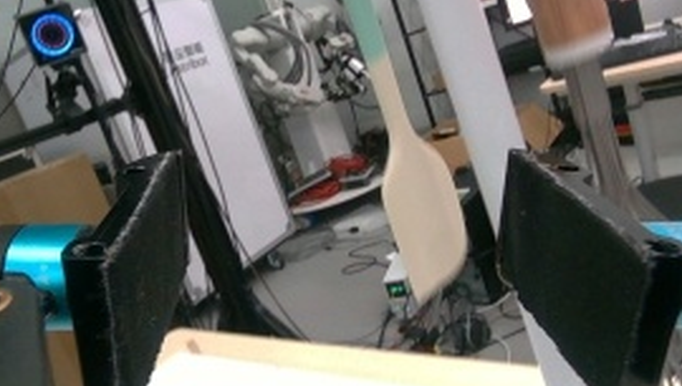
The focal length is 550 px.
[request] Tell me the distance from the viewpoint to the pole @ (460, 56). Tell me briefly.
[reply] It's roughly 0.19 m from the lens.
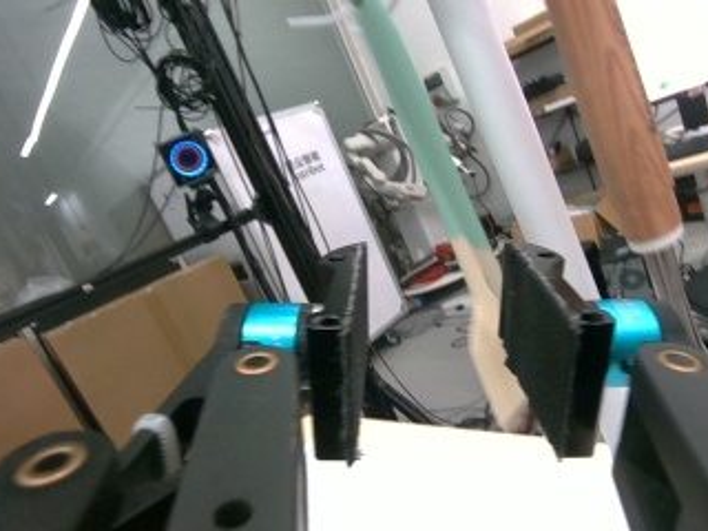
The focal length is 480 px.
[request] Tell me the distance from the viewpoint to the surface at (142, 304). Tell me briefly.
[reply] It's roughly 2.00 m from the lens.
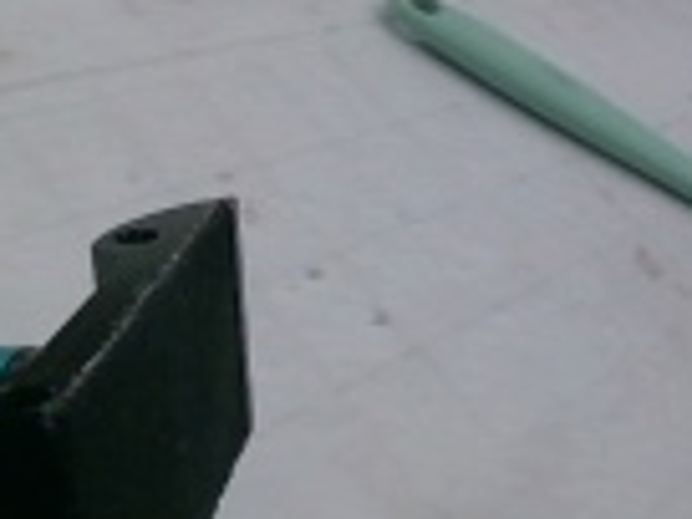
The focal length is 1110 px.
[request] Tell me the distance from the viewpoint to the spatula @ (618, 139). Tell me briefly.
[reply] It's roughly 0.26 m from the lens.
